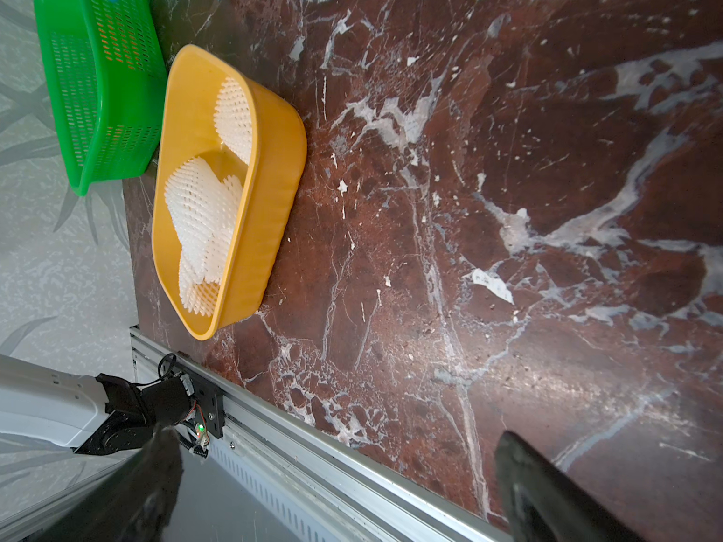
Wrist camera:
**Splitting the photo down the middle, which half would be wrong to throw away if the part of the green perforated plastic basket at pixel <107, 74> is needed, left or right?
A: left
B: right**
A

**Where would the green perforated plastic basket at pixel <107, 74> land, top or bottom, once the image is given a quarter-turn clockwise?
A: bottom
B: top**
B

